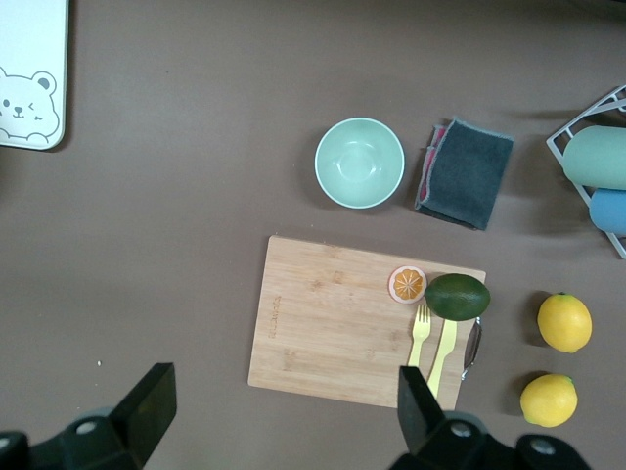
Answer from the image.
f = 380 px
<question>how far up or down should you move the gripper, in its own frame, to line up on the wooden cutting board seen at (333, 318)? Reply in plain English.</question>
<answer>The up/down move of the end effector in its own frame that lines it up with the wooden cutting board seen at (333, 318) is 4.4 in down.</answer>
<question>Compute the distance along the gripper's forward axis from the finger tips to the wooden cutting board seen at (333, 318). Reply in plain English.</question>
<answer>15.8 in in the pointing direction.</answer>
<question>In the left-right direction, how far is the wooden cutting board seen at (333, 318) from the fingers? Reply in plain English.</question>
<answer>For the wooden cutting board seen at (333, 318): 1.6 in to the right.</answer>
